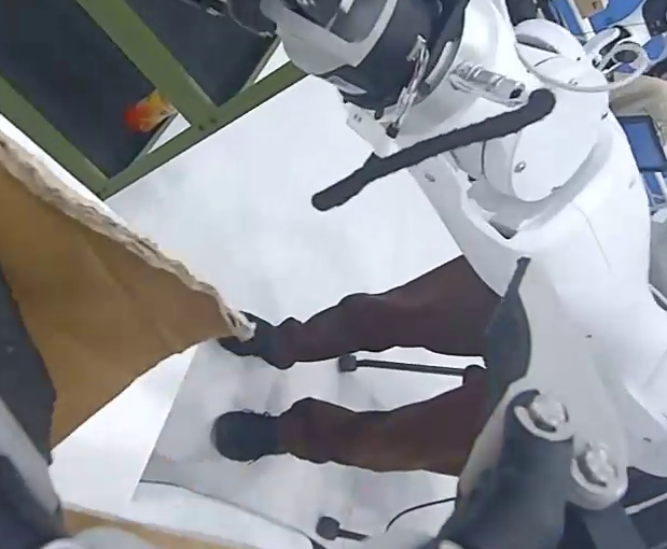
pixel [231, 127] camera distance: 1.47 m
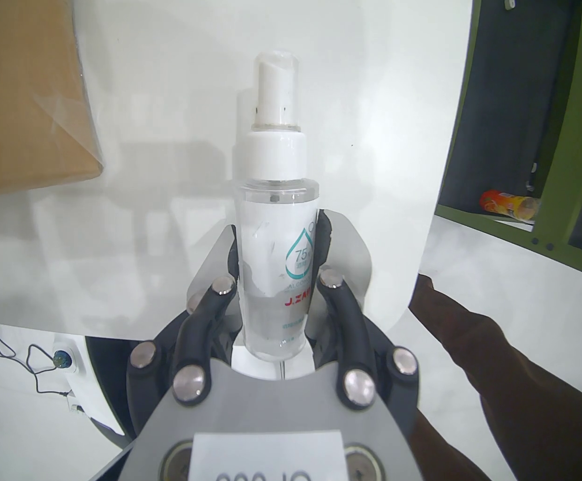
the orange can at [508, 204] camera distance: 0.58 m
